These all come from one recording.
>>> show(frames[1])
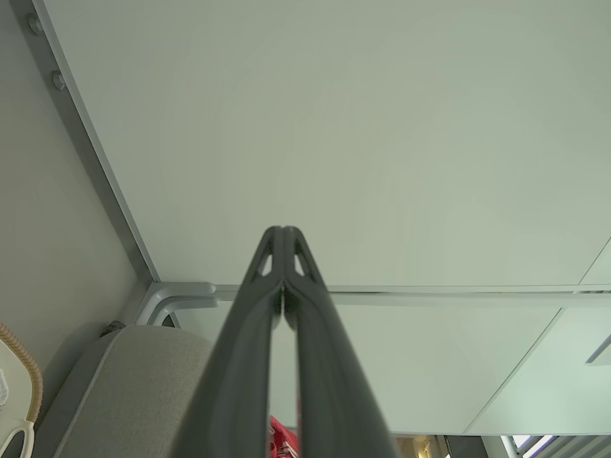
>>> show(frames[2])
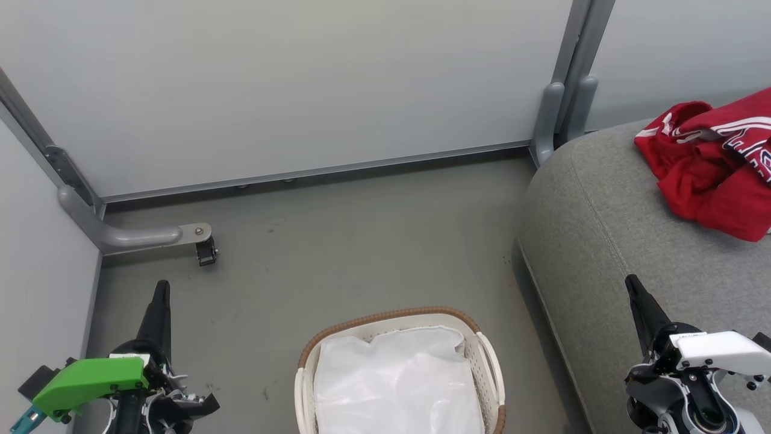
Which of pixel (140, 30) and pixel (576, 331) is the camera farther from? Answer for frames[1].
Pixel (576, 331).
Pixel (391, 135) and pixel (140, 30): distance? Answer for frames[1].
46.5 centimetres.
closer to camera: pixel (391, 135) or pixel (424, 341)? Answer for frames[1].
Pixel (391, 135).
